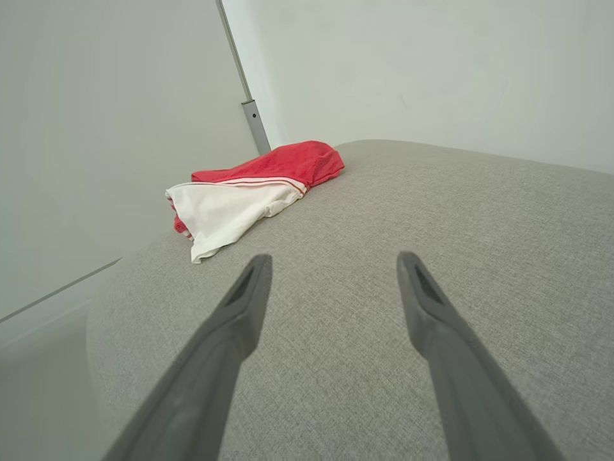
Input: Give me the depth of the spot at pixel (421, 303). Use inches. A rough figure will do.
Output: Roughly 3 in.
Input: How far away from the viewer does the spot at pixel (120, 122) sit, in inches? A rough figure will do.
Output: Roughly 35 in.
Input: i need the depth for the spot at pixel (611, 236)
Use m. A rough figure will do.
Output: Roughly 0.19 m.
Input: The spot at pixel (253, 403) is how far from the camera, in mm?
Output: Roughly 187 mm.
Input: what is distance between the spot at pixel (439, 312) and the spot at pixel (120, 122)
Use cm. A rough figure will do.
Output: Roughly 102 cm.
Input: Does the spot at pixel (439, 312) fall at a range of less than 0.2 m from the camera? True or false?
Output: True.
